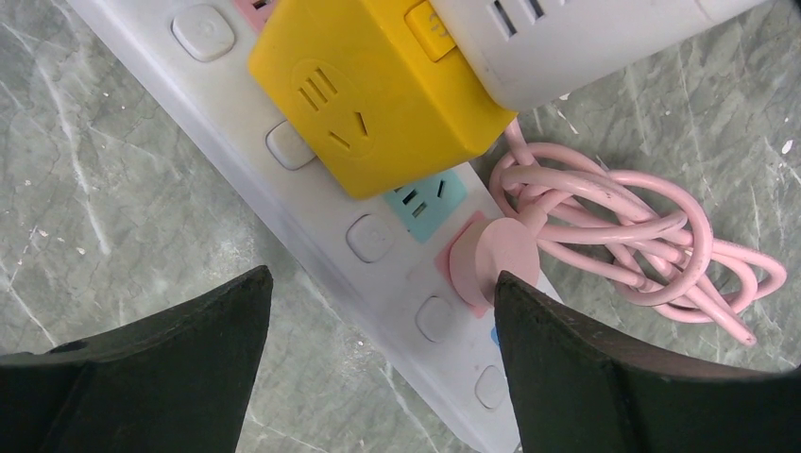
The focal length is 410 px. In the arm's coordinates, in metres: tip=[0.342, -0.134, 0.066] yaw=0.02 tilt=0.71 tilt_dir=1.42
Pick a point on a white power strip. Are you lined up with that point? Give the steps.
White power strip: pixel (337, 231)
Where the gripper would land if lowered straight down: (382, 276)
Gap right in the image ≈ -0.016 m
Gap up in the image ≈ 0.019 m
Image right, in the arm's axes = (cos(yaw), sin(yaw)) = (cos(0.02), sin(0.02)) = (1.000, 0.020)
Image up, in the arm's axes = (-sin(yaw), cos(yaw)) = (-0.020, 1.000)
Move = gap right × image right + gap up × image up = -0.016 × (1.000, 0.020) + 0.019 × (-0.020, 1.000) = (-0.016, 0.019) m
Target = tip + move = (0.342, -0.134) + (-0.016, 0.019) = (0.326, -0.115) m
Length of the move = √((-0.016)² + 0.019²) = 0.025 m
Lined up (within 0.02 m)? 0.025 ≥ 0.02, so no
